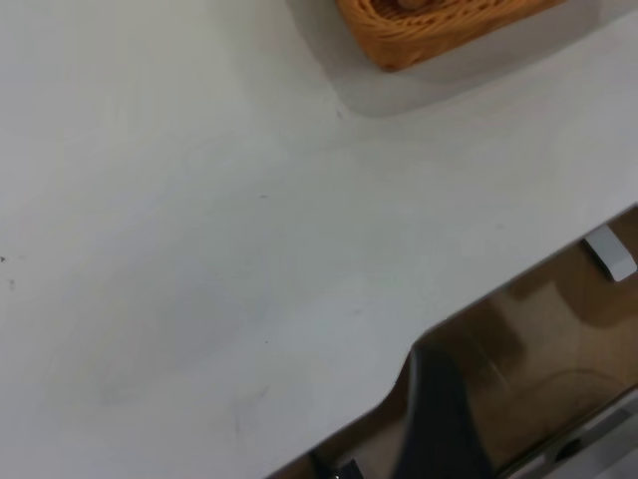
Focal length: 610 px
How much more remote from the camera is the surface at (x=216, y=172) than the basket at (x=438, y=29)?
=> Looks like 6.8 centimeters.
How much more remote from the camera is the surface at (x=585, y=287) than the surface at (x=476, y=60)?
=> Looks like 87.0 centimeters.
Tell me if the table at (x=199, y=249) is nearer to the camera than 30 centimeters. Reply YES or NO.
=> NO
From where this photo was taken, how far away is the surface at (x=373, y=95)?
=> Somewhere near 49.2 centimeters.
